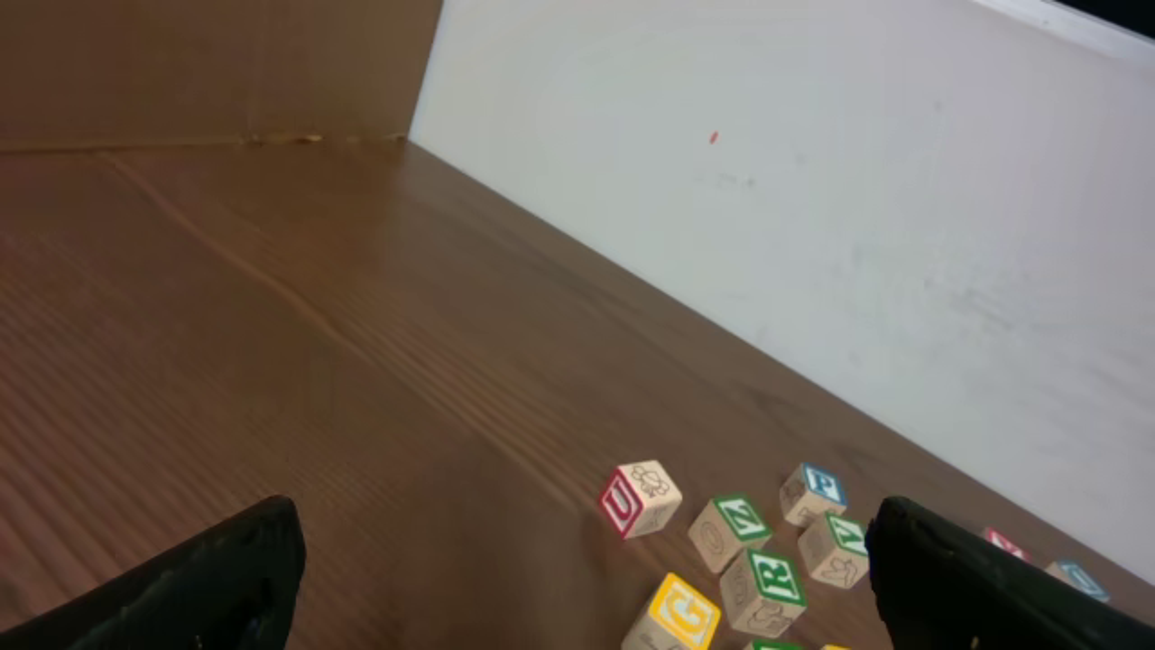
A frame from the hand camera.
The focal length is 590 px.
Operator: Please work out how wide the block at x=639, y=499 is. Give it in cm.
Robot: About 4.0 cm, judging by the image.
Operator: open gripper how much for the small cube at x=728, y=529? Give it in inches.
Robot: Approximately 1.6 in.
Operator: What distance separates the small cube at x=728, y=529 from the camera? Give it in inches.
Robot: The camera is 12.9 in from the small cube at x=728, y=529.
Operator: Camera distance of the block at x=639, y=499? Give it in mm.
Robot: Approximately 317 mm.
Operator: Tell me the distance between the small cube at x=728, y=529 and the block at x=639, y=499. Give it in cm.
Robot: Roughly 5.6 cm.
